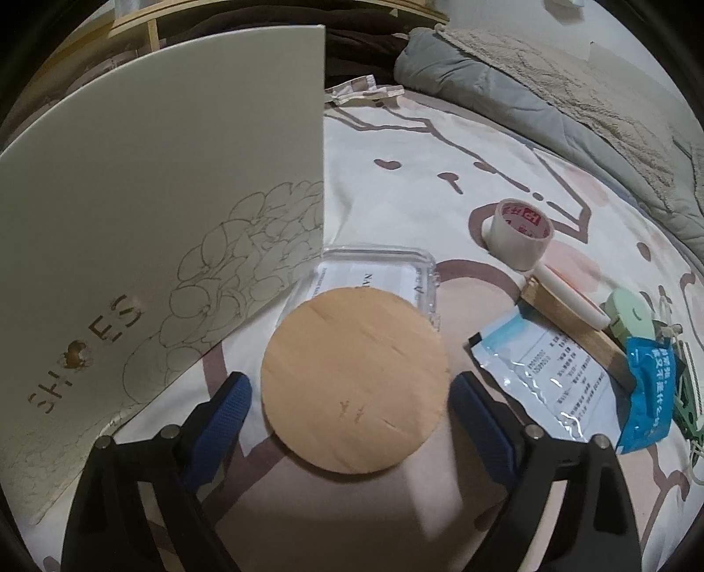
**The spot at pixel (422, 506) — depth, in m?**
0.072m.

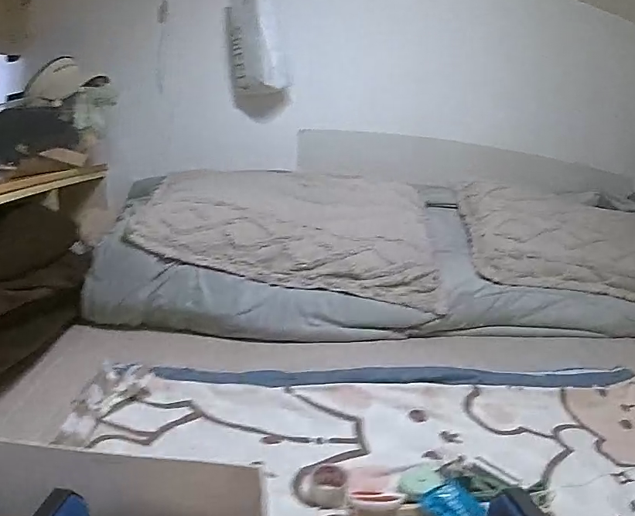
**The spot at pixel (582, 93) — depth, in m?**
1.341m.

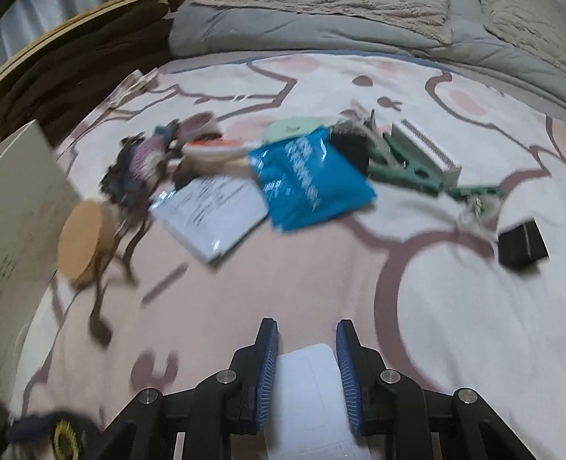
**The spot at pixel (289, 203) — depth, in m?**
0.152m.

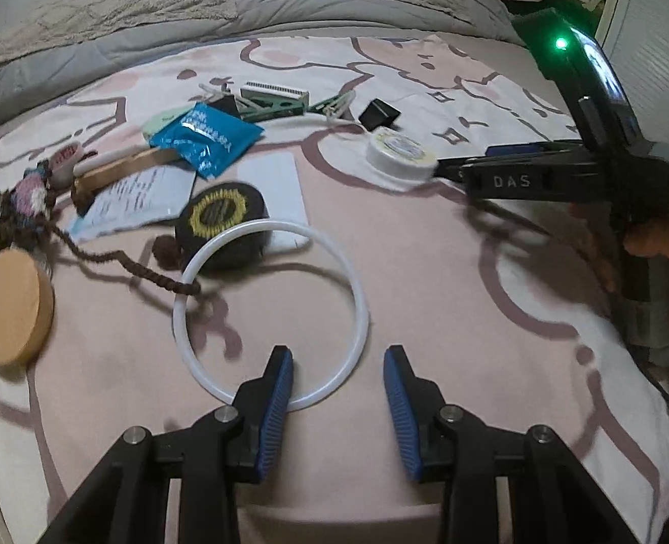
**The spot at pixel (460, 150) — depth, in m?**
0.230m.

